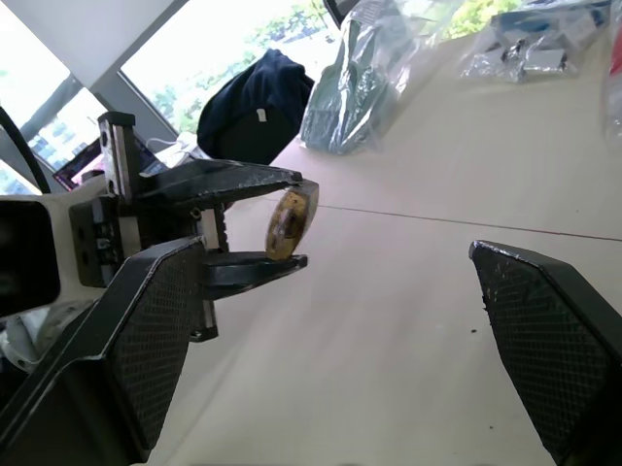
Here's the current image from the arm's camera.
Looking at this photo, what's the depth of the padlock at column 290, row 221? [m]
0.13 m
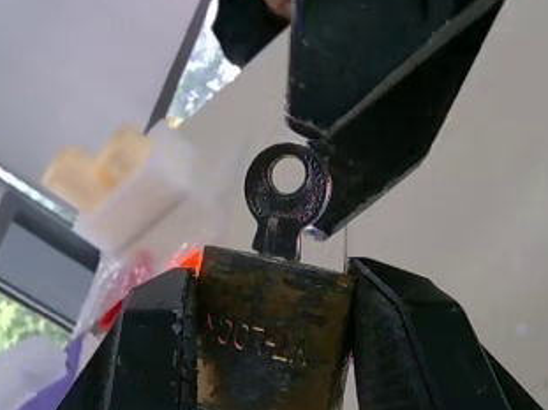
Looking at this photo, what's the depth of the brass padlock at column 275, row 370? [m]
0.10 m
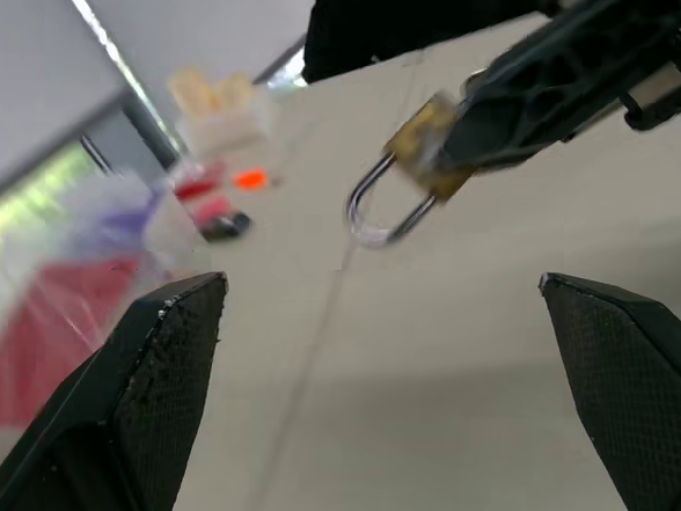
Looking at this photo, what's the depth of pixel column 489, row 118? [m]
0.12 m
